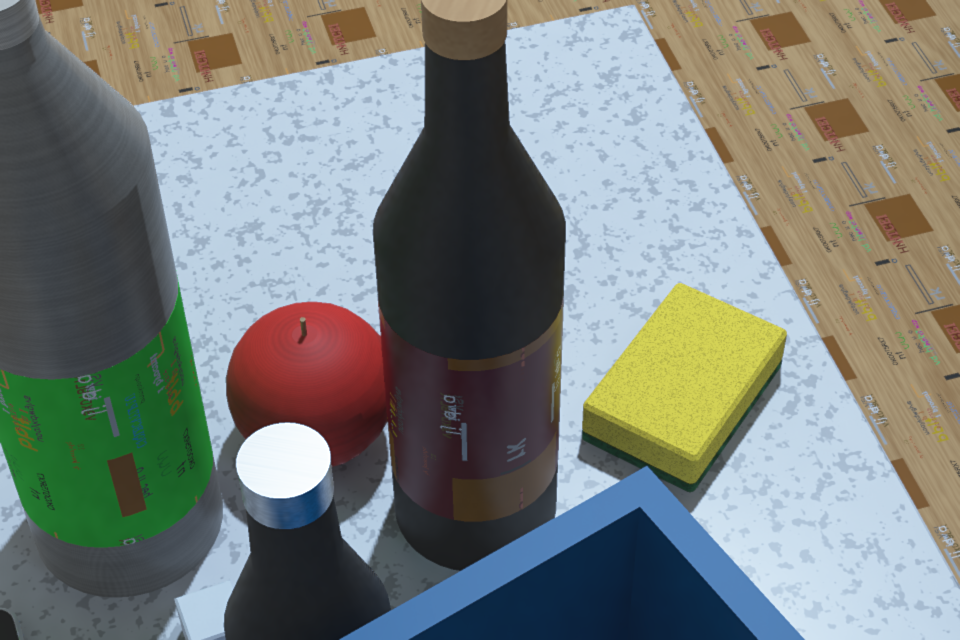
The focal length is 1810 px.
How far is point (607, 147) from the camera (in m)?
1.011
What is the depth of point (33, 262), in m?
0.654
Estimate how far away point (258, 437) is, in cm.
58.7
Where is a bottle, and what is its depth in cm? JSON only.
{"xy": [470, 305], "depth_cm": 69.0}
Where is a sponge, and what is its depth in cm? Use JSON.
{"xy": [683, 386], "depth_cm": 86.2}
